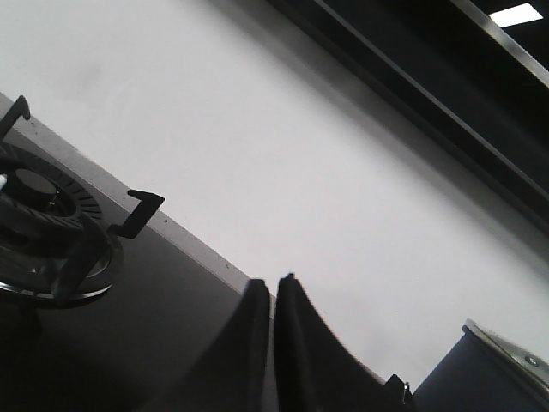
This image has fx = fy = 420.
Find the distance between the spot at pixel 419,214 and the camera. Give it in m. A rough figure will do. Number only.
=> 0.60
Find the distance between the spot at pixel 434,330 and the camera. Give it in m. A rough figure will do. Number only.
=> 0.63
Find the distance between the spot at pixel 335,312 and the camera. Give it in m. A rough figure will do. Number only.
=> 0.62
